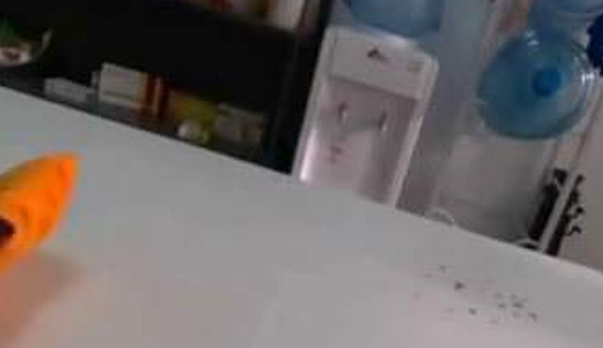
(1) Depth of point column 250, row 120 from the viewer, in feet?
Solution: 6.2
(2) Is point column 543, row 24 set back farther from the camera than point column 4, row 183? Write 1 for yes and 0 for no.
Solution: 1
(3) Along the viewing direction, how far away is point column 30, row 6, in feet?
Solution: 6.7
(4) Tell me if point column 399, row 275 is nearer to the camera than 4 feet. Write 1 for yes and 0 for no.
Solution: 1
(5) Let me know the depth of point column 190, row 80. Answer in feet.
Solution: 6.5
